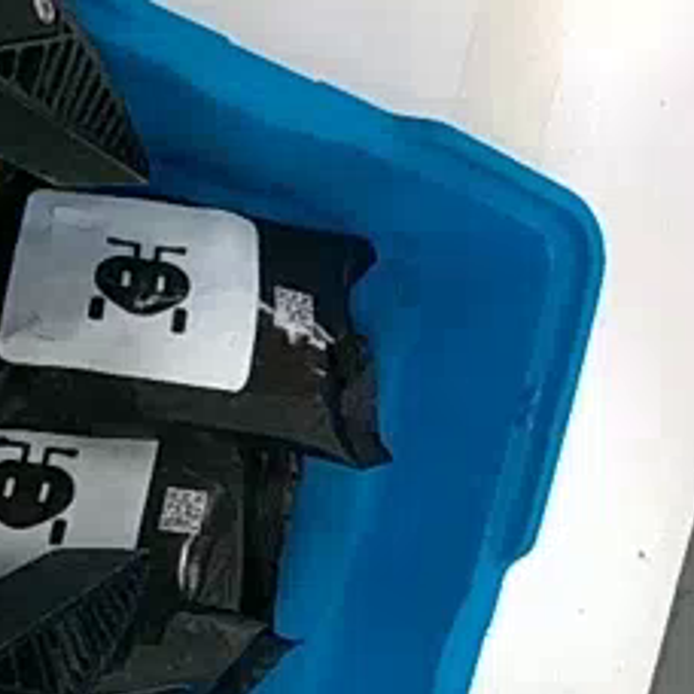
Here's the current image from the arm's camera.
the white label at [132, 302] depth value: 18.3 cm
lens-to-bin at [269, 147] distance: 19.6 cm
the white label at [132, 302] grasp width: 6.5 cm
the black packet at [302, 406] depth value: 20.3 cm
